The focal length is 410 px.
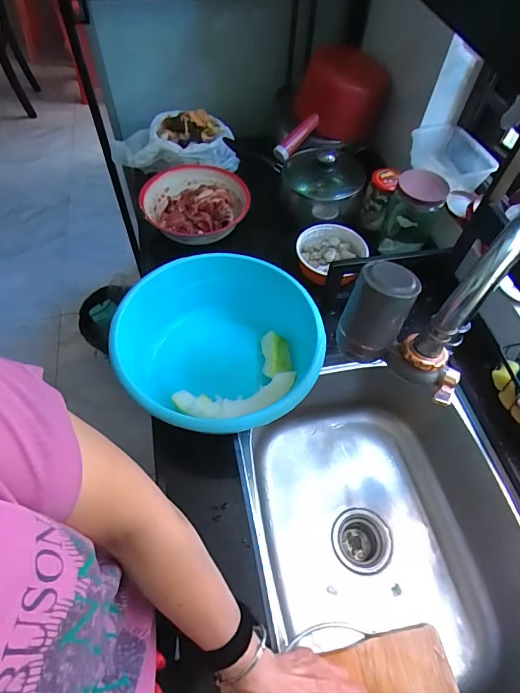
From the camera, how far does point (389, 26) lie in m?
1.02

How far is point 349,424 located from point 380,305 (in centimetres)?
50.3

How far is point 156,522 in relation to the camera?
314 millimetres

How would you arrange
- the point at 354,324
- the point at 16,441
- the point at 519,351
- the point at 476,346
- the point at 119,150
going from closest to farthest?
the point at 16,441, the point at 354,324, the point at 519,351, the point at 476,346, the point at 119,150

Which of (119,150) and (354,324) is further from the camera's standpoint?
(119,150)

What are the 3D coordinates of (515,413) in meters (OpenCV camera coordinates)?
(0.333, 0.088, 0.530)

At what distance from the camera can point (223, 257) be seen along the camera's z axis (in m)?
0.70

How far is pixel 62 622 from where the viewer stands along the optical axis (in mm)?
214

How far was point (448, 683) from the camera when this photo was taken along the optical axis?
477 millimetres

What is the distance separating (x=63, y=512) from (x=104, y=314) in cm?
125.9

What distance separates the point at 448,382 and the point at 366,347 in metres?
0.10

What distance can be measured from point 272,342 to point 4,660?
1.833ft

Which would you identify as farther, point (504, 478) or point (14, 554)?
point (504, 478)

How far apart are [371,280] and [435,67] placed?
1.976 feet

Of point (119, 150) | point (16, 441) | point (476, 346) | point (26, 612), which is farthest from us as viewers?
point (119, 150)

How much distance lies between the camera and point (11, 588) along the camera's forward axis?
0.20 meters

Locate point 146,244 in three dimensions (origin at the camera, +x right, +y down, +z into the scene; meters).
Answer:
(-0.368, -0.332, 1.320)

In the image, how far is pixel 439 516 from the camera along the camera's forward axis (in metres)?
0.78

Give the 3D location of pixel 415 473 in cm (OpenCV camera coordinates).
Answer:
(31.4, 25.7, 82.0)

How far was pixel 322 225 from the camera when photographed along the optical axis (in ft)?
2.83

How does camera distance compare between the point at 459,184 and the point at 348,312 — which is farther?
the point at 459,184

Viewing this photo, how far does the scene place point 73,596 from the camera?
0.733ft

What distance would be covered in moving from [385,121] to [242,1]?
1.540 ft
